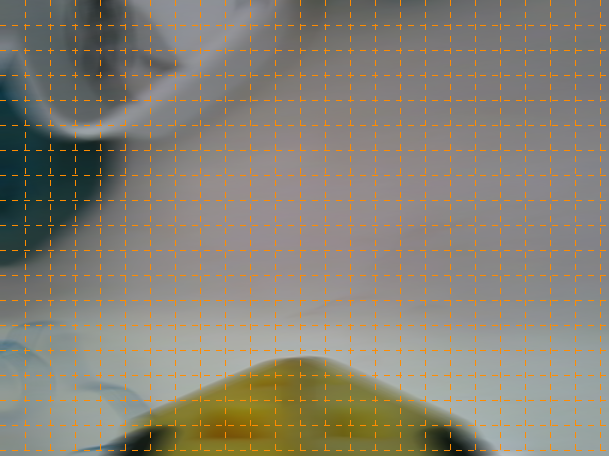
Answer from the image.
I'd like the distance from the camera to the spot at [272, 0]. 18.3 cm
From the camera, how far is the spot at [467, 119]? 22.0 cm
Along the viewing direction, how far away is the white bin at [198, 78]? 20.1 cm
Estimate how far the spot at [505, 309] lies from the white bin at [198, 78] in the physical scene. 18.9 cm
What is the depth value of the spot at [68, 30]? 27.8 cm
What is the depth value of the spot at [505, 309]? 21.5 cm
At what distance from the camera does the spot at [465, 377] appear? 22.0 cm
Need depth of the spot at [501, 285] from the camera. 21.6 cm
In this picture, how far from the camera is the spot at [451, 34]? 22.2 cm
